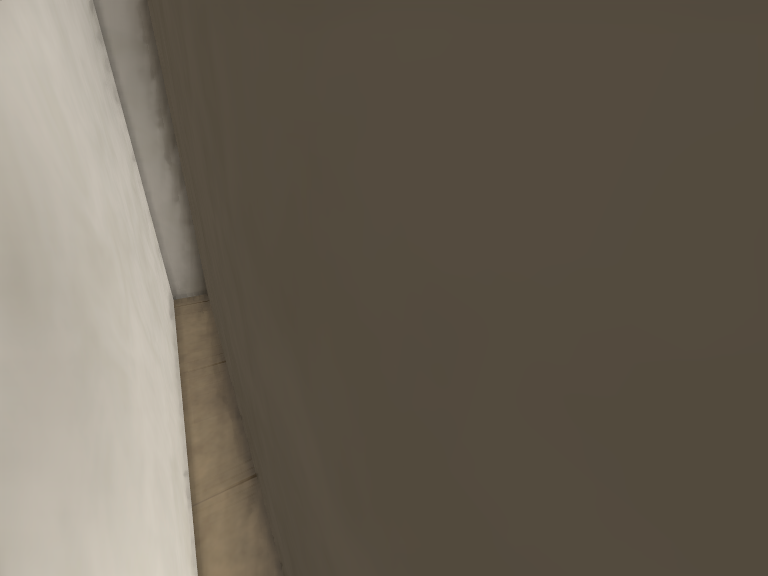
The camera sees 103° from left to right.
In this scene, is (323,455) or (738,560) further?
(323,455)

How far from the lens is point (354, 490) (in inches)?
10.15

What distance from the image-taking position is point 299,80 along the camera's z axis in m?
0.195

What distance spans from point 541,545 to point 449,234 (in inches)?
4.26

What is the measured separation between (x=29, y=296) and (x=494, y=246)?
697mm

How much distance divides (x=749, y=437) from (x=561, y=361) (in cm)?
3.4

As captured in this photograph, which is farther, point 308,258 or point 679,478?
point 308,258

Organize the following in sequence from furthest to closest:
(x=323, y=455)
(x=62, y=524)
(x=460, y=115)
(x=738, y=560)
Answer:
(x=62, y=524)
(x=323, y=455)
(x=460, y=115)
(x=738, y=560)

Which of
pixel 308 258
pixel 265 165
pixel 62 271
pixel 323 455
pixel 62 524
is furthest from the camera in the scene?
pixel 62 271

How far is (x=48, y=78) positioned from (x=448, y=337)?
124.2cm

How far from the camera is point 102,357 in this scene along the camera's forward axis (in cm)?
73.0

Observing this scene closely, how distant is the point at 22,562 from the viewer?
1.119 feet

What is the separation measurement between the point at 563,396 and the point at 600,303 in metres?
0.029

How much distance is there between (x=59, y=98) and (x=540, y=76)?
50.88 inches

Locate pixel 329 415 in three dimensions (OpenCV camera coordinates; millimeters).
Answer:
(-50, 116, 279)

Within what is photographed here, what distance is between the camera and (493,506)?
117mm

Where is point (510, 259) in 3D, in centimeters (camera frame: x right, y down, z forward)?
(3.7, -0.8, 9.1)

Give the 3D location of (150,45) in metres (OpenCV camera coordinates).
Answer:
(-1.683, -1.748, 2.204)

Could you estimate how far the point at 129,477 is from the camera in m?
0.732

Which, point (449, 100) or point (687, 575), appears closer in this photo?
point (687, 575)

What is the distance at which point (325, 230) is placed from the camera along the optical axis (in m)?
0.205

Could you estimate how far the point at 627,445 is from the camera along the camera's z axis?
0.240ft

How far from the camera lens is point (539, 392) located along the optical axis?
9.1cm
